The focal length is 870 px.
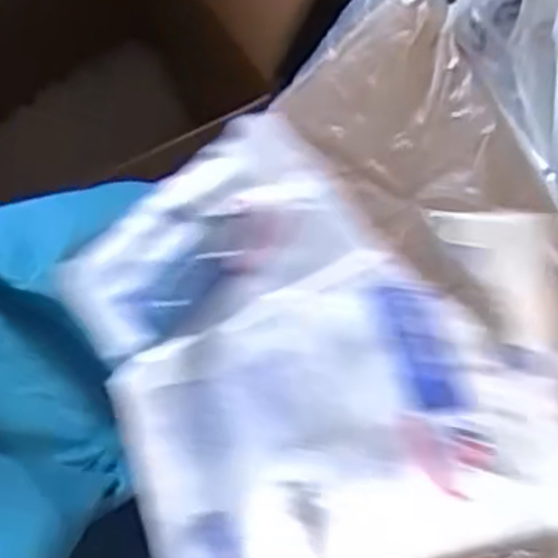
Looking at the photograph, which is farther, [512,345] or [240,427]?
[240,427]

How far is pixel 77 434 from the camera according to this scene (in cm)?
49.7

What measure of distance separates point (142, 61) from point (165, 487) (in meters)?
0.623

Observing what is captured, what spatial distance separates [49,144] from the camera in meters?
1.000

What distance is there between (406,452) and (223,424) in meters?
0.088

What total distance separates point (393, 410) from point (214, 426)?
8.7 cm

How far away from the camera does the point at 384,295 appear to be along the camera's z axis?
14.76 inches

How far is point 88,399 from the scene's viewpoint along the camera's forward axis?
1.663ft

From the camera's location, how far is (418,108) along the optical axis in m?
0.576

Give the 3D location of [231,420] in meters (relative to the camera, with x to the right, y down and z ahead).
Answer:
(-0.023, 0.067, 0.405)

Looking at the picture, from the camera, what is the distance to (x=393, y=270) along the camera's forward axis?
377mm

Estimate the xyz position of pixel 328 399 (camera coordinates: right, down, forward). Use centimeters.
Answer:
(2.1, 5.4, 38.6)

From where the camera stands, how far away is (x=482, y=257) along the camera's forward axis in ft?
1.176

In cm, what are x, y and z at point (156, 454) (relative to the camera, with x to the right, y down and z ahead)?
(-5.6, 8.0, 38.8)

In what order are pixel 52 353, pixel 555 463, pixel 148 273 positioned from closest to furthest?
pixel 555 463 → pixel 148 273 → pixel 52 353

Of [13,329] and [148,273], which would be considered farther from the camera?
[13,329]

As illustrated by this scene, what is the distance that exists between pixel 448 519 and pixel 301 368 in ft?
0.293

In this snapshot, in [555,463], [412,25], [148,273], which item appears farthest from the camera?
[412,25]

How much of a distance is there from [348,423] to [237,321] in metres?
0.070

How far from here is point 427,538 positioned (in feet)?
1.166

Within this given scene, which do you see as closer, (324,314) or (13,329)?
(324,314)

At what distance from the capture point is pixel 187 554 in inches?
14.71

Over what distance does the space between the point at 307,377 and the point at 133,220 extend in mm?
117
